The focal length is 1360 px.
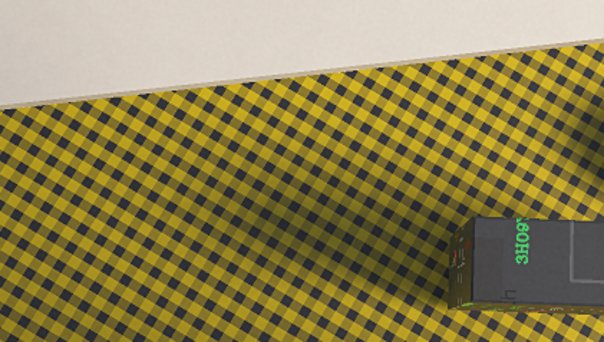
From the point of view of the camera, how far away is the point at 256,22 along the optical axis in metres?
0.532

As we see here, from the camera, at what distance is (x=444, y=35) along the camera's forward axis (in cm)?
53.0

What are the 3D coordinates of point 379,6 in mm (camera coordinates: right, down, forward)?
(30, -64, 532)

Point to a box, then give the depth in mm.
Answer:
(565,266), 436 mm

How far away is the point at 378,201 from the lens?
53.1cm

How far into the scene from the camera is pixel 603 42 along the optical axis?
536 mm

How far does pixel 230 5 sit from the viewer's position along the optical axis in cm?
53.3

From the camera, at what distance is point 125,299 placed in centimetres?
52.9

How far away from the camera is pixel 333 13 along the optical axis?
0.532 metres

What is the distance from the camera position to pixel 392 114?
53.5cm
